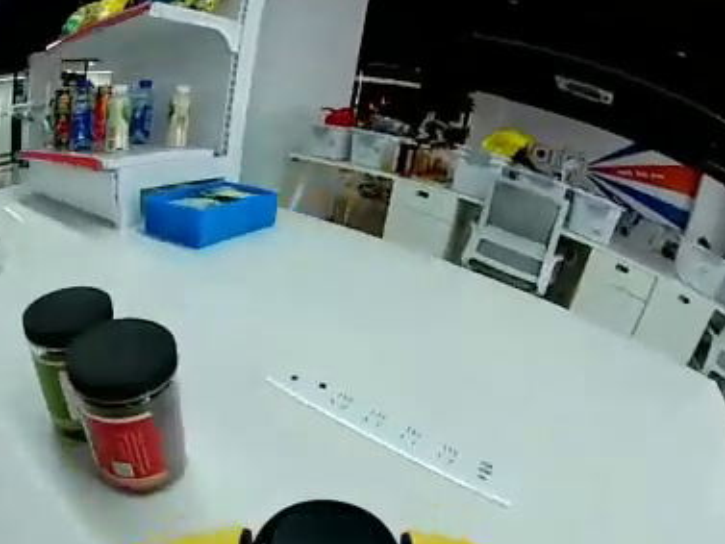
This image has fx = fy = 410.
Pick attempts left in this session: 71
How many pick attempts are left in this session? There are 71 pick attempts left in this session.
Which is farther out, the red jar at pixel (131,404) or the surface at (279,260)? The surface at (279,260).
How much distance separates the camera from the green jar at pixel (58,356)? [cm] Around 24.6 cm.
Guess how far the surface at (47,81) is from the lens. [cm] Around 424.7 cm.
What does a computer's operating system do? It manages the computer's hardware and lets other programs run on it.
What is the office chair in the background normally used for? Sitting on
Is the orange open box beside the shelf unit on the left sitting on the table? The open box beside the shelf unit is on the table, but it is blue, not orange.
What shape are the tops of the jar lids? Round
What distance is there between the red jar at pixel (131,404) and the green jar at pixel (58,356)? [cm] Around 9.3 cm.
